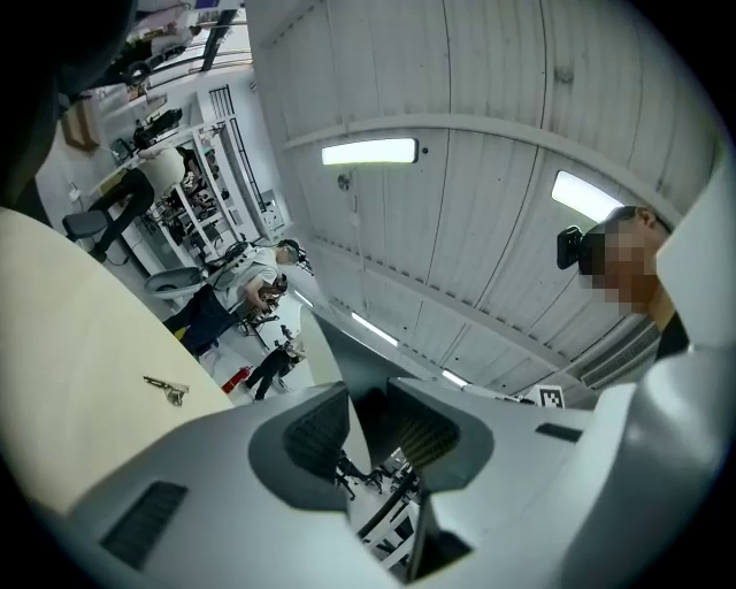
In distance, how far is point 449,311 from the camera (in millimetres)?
2182

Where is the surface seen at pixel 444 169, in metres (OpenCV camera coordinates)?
(0.718, -1.162, 1.330)

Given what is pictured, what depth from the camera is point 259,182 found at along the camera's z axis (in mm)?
5988

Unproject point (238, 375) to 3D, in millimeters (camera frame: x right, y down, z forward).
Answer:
(-1660, 1046, 1843)

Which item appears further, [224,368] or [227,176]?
[227,176]

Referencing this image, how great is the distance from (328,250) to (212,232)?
4.991 meters

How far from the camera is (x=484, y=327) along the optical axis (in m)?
1.906

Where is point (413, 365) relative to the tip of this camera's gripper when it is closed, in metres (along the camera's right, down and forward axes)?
(1.208, 1.783, 4.180)

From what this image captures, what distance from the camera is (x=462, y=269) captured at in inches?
74.40

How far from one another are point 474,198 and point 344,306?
4239 millimetres

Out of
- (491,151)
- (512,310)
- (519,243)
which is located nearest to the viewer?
(491,151)

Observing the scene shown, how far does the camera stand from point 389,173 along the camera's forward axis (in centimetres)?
171.5

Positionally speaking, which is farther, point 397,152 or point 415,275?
point 415,275

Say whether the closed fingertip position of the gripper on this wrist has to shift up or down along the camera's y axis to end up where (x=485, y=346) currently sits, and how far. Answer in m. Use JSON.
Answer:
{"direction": "down", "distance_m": 0.749}

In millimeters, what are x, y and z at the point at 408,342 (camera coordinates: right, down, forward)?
(964, 1086, 3868)

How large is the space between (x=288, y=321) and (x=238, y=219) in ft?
15.780

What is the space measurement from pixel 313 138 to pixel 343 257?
1907 mm

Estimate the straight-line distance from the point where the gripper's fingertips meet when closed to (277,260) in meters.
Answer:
1.626

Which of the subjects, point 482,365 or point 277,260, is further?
point 482,365

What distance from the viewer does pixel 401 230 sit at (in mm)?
2134

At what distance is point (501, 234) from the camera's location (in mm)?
1347

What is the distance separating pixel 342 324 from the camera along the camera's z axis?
18.194 feet

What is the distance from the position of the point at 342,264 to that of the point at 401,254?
1636 mm

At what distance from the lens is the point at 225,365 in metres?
2.361

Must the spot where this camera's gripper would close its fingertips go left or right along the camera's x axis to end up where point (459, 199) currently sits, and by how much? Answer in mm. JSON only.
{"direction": "right", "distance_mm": 875}

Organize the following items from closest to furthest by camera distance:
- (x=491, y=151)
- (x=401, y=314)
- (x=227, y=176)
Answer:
(x=491, y=151) → (x=401, y=314) → (x=227, y=176)

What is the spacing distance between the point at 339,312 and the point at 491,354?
12.879 feet
